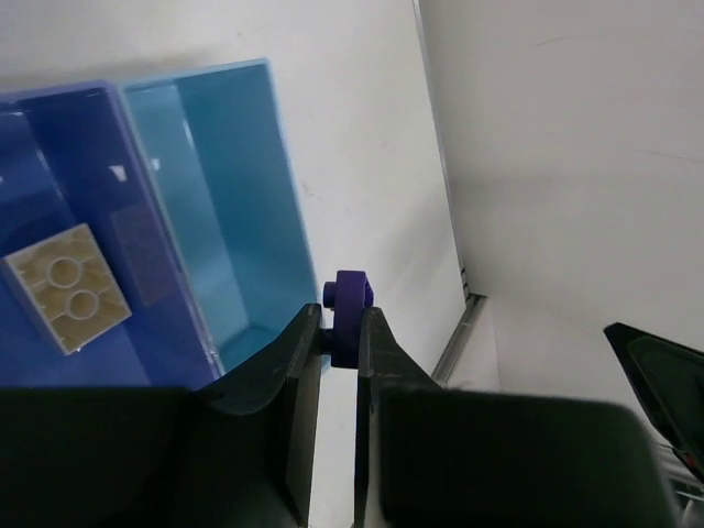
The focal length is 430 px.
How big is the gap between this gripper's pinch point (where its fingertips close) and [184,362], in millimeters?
94

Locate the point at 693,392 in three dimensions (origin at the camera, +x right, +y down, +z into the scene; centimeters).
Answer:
(19.4, 7.0, 24.2)

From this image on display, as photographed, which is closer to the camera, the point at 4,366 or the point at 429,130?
the point at 4,366

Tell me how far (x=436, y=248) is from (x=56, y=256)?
436 mm

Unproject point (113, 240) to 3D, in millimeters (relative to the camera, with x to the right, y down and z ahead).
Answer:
(-104, -12, 187)

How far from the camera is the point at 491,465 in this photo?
0.031 metres

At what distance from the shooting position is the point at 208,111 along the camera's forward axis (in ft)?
0.734

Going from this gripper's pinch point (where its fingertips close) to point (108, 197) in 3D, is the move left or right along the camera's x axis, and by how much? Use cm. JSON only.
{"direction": "left", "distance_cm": 9.1}

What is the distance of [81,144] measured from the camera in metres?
0.164

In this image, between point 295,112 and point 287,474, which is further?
point 295,112

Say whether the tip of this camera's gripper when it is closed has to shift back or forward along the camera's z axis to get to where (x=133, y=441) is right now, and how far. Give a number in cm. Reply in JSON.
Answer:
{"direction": "back", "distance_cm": 11.6}

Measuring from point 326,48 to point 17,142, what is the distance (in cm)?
22.6

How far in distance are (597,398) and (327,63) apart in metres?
0.714

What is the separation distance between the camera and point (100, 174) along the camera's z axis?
0.545ft

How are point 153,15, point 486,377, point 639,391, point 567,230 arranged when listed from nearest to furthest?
point 153,15 → point 639,391 → point 567,230 → point 486,377

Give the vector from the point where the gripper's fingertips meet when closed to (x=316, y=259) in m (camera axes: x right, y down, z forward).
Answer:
(-0.023, -0.024, 0.201)

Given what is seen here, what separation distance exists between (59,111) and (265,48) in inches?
6.17

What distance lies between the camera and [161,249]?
0.544ft

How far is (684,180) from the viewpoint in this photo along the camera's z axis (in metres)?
0.464

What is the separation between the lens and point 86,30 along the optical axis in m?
0.194

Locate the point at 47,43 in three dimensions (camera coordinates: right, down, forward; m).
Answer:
(-0.130, -0.096, 0.183)

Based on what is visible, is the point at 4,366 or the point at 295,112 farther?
the point at 295,112

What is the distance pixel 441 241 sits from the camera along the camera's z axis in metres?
0.556

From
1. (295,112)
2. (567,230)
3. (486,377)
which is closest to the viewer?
(295,112)

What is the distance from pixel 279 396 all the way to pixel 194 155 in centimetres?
20.5

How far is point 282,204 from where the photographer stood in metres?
0.224

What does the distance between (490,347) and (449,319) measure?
0.631 ft
